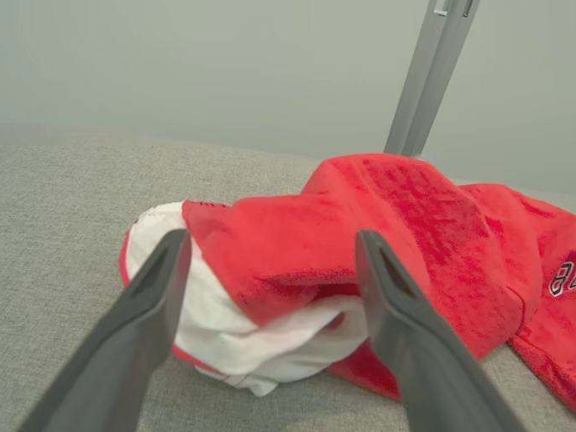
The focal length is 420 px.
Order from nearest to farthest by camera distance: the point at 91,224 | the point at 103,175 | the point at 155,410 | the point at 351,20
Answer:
the point at 155,410 → the point at 91,224 → the point at 103,175 → the point at 351,20

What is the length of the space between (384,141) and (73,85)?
0.492 meters

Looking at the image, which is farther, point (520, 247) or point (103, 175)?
point (103, 175)

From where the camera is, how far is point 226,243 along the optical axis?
5.00 inches

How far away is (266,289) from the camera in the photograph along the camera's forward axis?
0.120 metres

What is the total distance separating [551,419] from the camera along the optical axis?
7.47 inches

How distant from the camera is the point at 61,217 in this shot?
0.817 feet

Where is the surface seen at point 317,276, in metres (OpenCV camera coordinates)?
(0.009, 0.018, 0.125)

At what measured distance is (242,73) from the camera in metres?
0.608

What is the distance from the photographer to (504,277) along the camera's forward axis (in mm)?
212

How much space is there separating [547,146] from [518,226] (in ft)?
1.742

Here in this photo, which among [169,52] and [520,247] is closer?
[520,247]

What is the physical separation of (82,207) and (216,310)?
0.605 feet

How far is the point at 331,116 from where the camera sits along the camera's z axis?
2.124 feet

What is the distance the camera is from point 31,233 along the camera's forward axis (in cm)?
23.3

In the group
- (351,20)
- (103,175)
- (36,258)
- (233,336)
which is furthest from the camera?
(351,20)

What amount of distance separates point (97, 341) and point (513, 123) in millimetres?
717

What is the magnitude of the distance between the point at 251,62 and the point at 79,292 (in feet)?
1.567

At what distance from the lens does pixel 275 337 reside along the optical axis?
0.127 m

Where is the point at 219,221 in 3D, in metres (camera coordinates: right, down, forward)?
(-0.023, 0.002, 0.137)

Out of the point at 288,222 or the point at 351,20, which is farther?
the point at 351,20

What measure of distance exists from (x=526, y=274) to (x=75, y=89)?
25.29 inches

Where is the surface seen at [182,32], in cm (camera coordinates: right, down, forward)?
(-14.9, -25.9, 57.5)
